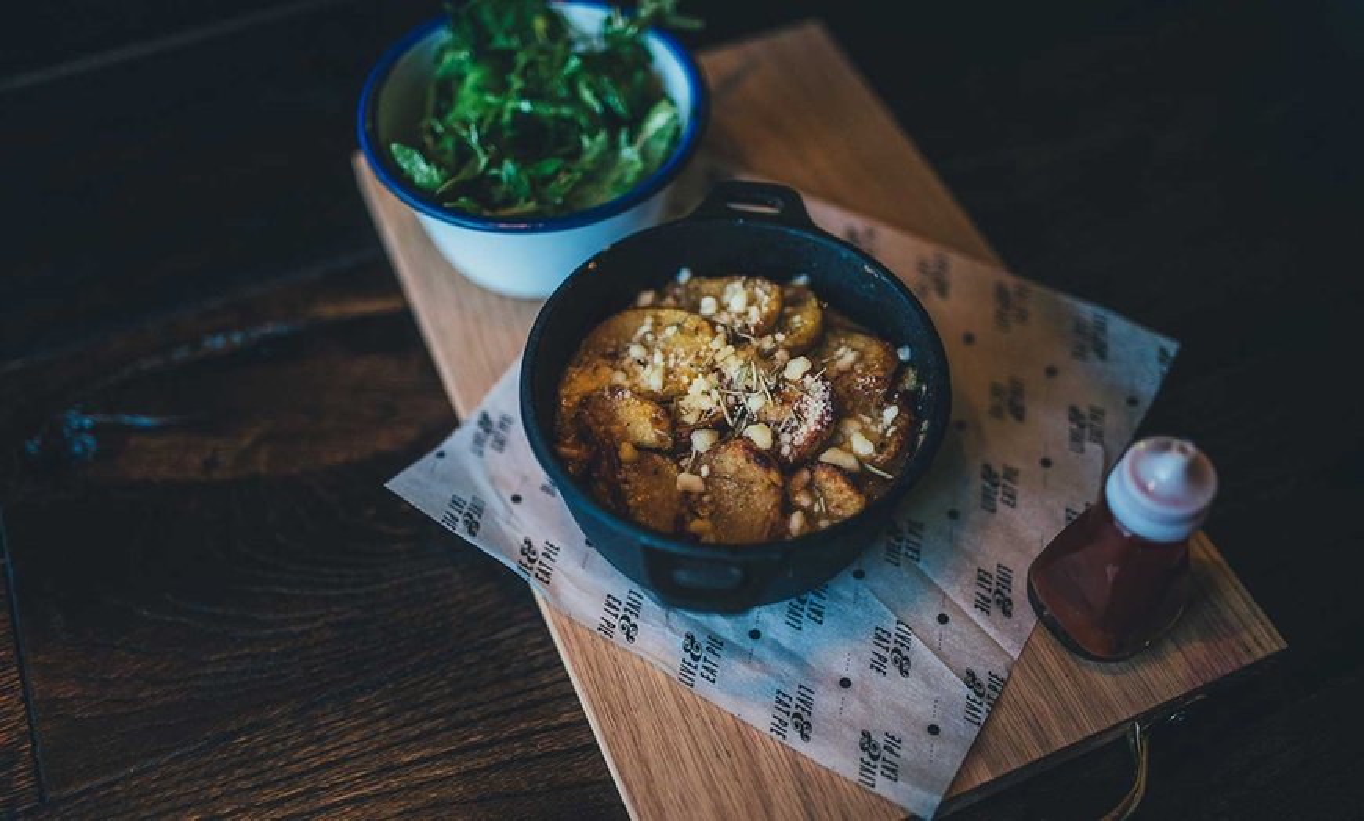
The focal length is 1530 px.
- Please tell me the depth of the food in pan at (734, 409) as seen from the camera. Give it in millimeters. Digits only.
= 527
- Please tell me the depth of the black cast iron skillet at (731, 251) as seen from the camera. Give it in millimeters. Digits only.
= 552
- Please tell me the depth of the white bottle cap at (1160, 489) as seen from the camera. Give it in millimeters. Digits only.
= 446
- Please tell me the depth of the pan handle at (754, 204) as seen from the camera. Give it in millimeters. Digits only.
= 558
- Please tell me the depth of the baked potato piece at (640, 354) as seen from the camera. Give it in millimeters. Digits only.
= 537
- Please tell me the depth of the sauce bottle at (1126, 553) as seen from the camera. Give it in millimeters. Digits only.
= 482
